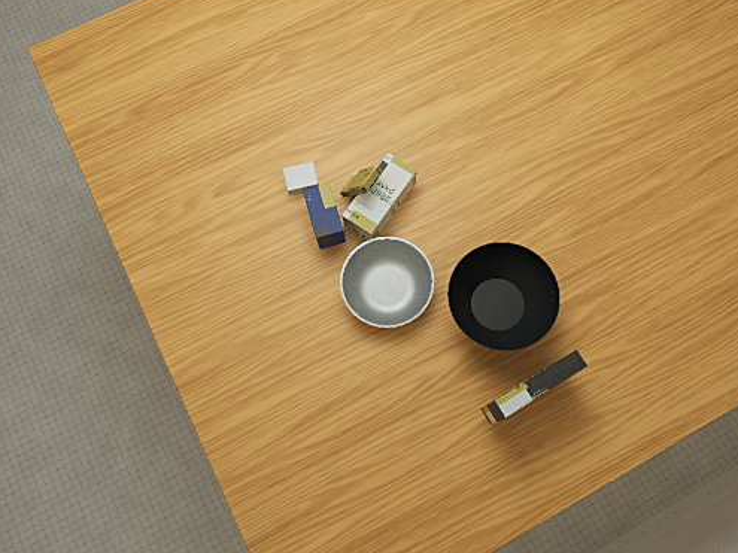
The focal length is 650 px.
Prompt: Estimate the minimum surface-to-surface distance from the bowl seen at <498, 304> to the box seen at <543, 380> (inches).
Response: 1.3

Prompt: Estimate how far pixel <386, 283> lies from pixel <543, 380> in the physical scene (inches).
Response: 10.3

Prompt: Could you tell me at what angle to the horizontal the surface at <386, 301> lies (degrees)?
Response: 1

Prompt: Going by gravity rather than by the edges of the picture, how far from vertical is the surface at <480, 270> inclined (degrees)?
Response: 42

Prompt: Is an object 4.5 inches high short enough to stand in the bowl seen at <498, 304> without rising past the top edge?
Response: No.

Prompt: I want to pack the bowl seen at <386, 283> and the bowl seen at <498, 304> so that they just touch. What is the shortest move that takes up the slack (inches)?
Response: 1.1

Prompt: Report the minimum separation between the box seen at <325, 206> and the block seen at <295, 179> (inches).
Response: 0.7

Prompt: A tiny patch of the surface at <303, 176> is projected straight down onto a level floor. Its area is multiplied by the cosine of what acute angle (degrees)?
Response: 0

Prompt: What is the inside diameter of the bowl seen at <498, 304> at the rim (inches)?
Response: 5.8

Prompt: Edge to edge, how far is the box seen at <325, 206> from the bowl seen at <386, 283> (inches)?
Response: 1.0

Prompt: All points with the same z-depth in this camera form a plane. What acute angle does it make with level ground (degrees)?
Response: 16

